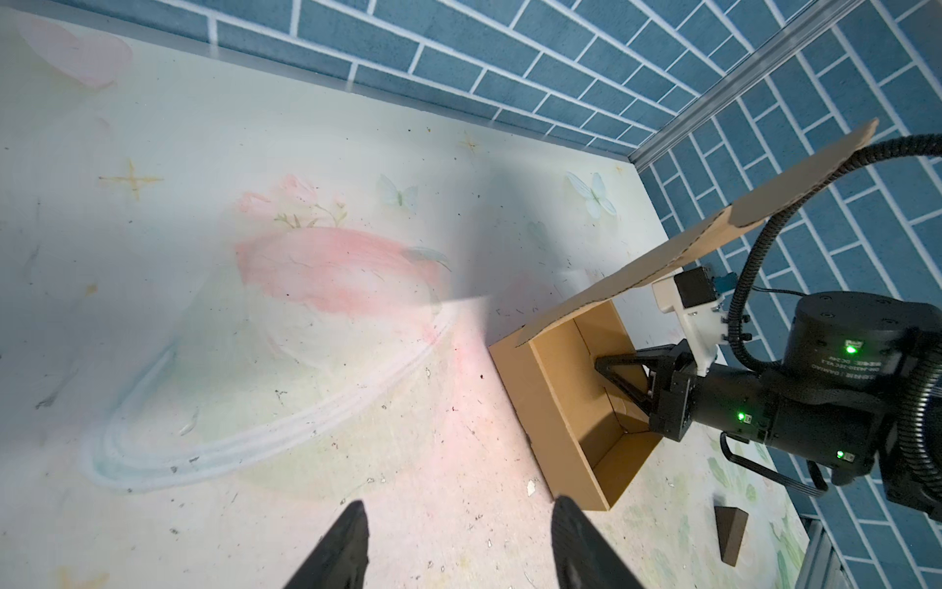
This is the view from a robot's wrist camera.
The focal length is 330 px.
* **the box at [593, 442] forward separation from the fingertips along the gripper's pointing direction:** 8 inches.
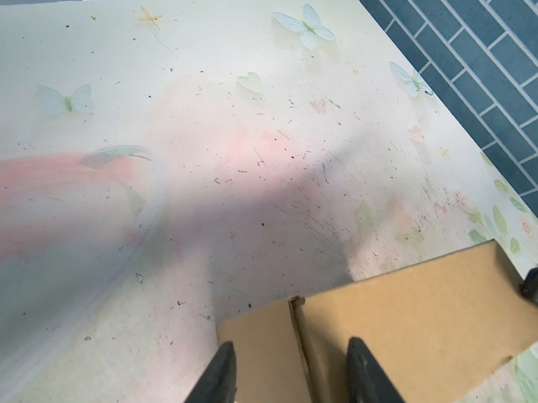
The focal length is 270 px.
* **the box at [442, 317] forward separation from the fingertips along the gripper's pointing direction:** 1 inch.
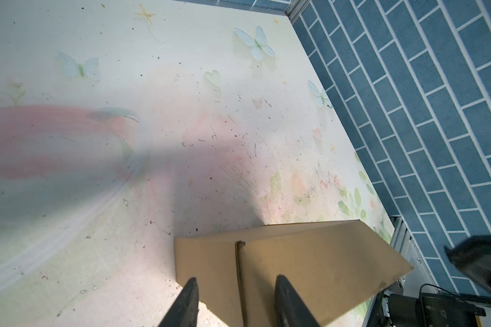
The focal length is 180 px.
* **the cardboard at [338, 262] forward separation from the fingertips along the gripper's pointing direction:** 1 inch.
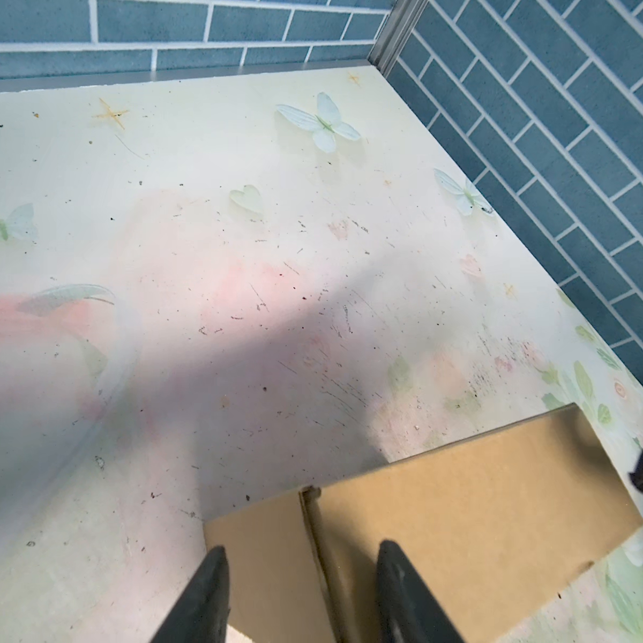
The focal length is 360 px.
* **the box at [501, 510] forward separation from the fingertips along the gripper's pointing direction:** 1 inch.
